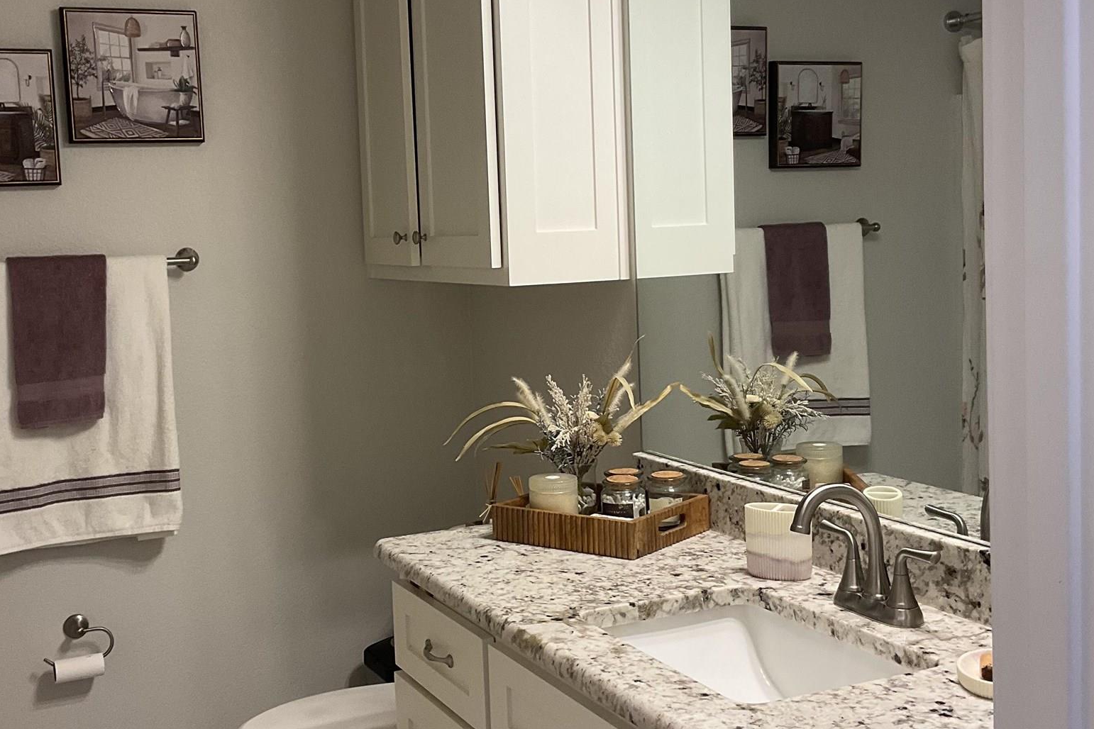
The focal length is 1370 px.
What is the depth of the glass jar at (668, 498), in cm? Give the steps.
Edges: (666, 468), (666, 530)
True size: about 11.2 cm
Size in the image = 530 - 468 = 62 px
Distance from the camera = focal length * true size / size in the image = 1370 * 11.2 / 62 = 247.5 cm
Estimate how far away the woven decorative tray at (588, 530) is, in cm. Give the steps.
Edges: (491, 530), (709, 523)
True size: about 39.4 cm
Size in the image = sqrt((709 - 491)^2 + (530 - 523)^2) = 218 px
Distance from the camera = focal length * true size / size in the image = 1370 * 39.4 / 218 = 247.6 cm
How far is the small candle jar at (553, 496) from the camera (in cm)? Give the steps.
Edges: (528, 494), (579, 495)
True size: about 9.0 cm
Size in the image = sqrt((579 - 528)^2 + (495 - 494)^2) = 51 px
Distance from the camera = focal length * true size / size in the image = 1370 * 9.0 / 51 = 241.8 cm
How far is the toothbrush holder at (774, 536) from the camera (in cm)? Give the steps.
Edges: (778, 502), (778, 580)
True size: about 12.1 cm
Size in the image = 580 - 502 = 78 px
Distance from the camera = focal length * true size / size in the image = 1370 * 12.1 / 78 = 212.5 cm
